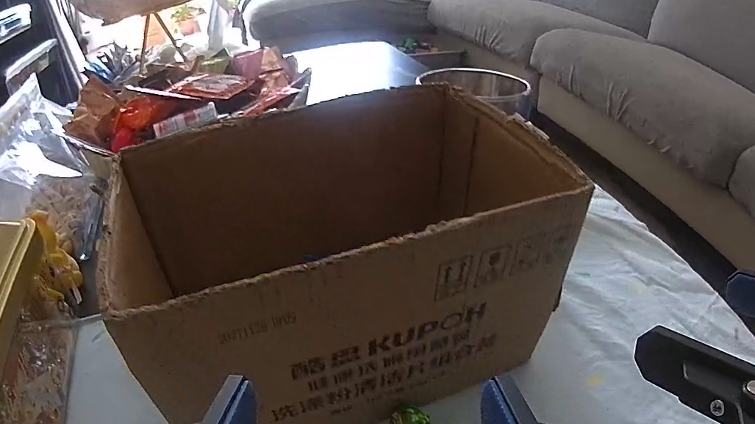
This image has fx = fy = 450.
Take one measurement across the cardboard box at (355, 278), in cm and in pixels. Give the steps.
Actual size ≈ 19.7 cm
Edge pixels: (309, 107), (391, 412)
Size in the image = √((391 − 309)² + (412 − 107)²) = 316 px
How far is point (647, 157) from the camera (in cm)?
89.8
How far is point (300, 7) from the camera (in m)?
1.565
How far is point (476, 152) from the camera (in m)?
0.300
